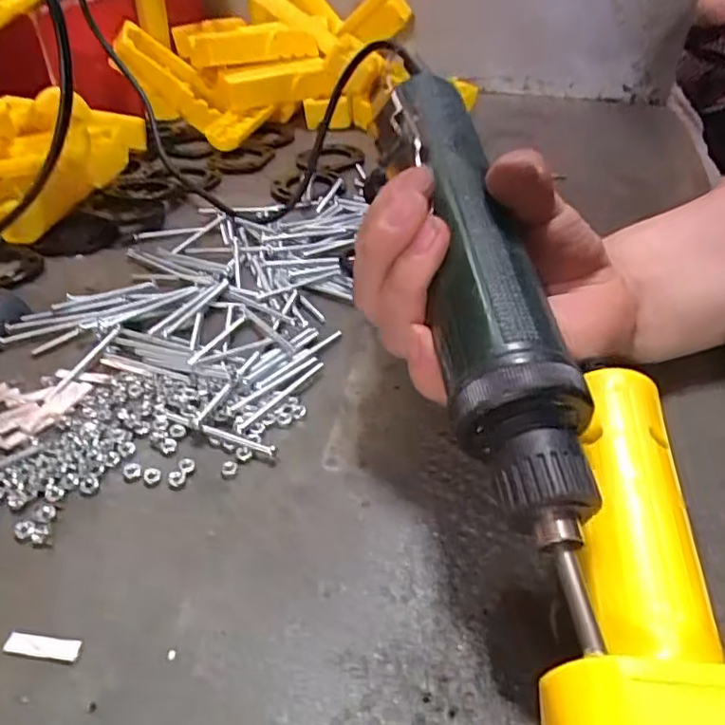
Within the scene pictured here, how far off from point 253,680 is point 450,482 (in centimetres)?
9.9

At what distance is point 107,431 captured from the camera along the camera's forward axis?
0.868 ft

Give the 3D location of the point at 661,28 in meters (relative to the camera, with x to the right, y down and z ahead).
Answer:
(0.307, -0.342, 0.624)

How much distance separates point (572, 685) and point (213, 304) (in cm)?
26.6

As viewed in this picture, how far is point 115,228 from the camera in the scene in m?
0.415

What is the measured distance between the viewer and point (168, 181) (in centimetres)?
47.4

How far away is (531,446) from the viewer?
16.6 centimetres

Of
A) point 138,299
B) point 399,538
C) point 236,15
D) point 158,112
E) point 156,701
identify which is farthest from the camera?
point 236,15

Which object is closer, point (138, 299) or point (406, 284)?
point (406, 284)

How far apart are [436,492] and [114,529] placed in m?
0.125

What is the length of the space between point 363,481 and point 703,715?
0.138 m

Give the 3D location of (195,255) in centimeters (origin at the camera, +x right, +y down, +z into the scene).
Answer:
(-10.6, -6.8, 38.8)

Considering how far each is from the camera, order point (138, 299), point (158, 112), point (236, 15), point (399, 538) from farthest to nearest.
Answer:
1. point (236, 15)
2. point (158, 112)
3. point (138, 299)
4. point (399, 538)

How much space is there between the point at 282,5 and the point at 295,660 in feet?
2.030

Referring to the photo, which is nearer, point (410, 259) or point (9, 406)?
point (410, 259)

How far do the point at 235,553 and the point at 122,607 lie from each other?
0.041 metres

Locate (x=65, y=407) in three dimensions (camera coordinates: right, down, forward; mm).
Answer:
(-135, 21, 278)

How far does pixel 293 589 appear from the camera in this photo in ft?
0.697

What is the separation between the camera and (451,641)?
0.644 feet

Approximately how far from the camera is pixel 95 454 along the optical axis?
257 mm

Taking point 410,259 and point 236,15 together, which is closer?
point 410,259

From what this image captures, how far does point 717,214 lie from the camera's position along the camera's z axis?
0.950ft

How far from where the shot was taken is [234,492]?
0.808ft
